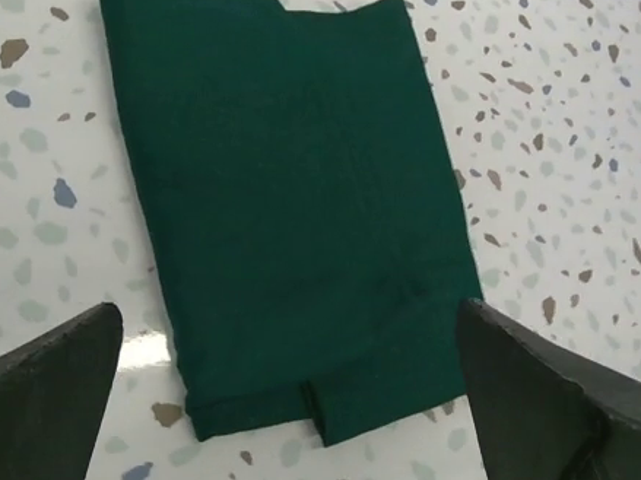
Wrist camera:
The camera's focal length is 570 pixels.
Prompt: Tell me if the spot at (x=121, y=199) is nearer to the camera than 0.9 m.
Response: yes

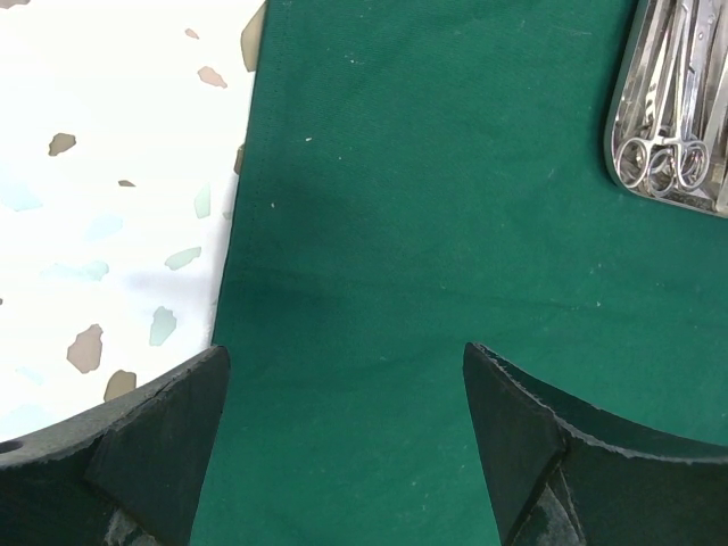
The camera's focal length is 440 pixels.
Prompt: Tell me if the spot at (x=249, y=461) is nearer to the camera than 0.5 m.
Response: yes

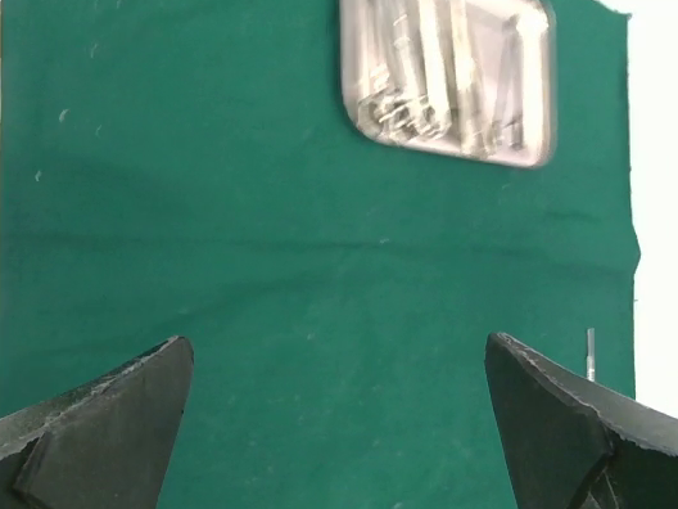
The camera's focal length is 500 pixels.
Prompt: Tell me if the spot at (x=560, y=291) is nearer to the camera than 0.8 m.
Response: yes

